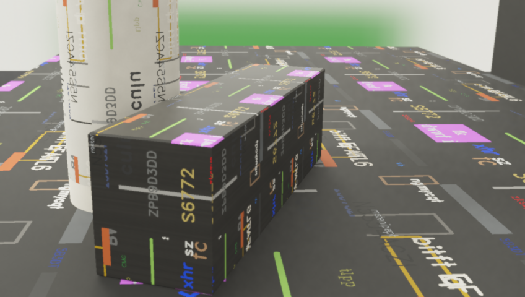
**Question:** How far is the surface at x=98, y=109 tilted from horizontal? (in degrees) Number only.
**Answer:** 90

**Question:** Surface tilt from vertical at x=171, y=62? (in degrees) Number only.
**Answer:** 0

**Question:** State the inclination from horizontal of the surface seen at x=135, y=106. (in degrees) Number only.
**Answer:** 90

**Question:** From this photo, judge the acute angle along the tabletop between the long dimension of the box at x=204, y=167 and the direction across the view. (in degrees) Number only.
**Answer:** 73

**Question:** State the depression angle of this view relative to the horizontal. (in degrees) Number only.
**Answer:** 16

